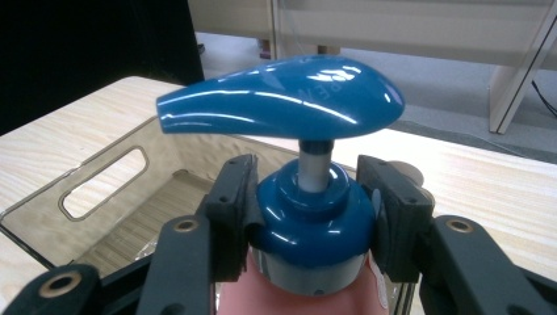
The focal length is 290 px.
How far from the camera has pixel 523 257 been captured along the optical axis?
0.228m

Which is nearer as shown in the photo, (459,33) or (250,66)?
(459,33)

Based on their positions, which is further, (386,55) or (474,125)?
(386,55)

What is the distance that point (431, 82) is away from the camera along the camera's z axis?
1.710 m

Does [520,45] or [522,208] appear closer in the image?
[522,208]

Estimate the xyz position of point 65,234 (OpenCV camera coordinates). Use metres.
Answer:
(-0.178, 0.064, 0.237)

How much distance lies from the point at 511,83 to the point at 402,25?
521mm

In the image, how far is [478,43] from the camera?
45.45 inches

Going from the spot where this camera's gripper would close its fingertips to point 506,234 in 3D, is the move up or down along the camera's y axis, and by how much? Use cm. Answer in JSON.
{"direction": "down", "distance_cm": 5.8}

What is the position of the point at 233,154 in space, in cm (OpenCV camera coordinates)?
(-4.3, -0.4, 27.6)

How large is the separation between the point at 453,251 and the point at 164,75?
146.9 cm

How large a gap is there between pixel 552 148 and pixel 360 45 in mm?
950

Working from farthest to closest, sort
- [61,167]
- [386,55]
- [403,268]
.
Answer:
[386,55]
[61,167]
[403,268]

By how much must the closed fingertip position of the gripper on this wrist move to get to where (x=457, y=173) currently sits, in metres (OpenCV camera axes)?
(0.183, 0.008, 0.190)

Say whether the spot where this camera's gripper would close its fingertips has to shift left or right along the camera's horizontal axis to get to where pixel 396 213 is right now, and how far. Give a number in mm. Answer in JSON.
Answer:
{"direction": "right", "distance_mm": 21}

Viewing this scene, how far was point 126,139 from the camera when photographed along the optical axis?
0.873 feet

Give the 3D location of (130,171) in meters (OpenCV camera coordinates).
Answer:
(-0.177, 0.016, 0.343)

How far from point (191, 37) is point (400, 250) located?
139.0 centimetres

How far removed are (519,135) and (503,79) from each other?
0.278 meters

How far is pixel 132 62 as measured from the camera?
122.1 cm

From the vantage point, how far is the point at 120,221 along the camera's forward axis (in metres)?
0.280

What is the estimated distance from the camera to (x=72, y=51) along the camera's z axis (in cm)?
98.8

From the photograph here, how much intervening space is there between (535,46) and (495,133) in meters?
0.397

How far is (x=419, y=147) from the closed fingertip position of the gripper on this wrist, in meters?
0.278

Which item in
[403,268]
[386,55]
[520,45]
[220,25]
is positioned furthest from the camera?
[386,55]

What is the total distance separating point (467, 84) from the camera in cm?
166.5

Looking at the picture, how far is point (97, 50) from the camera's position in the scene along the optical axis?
106.9cm
